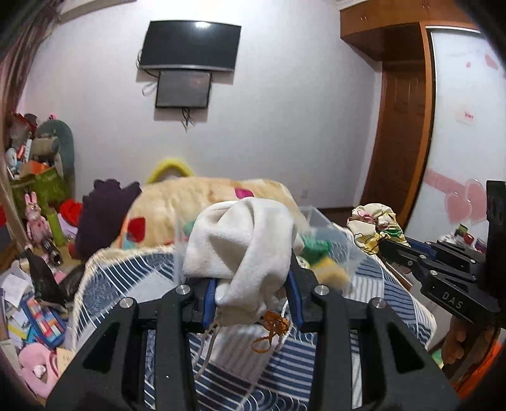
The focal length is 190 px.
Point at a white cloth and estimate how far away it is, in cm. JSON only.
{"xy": [241, 243], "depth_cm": 8.7}
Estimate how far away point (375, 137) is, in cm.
187.5
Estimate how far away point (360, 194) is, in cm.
218.3
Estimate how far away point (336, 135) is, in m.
1.782
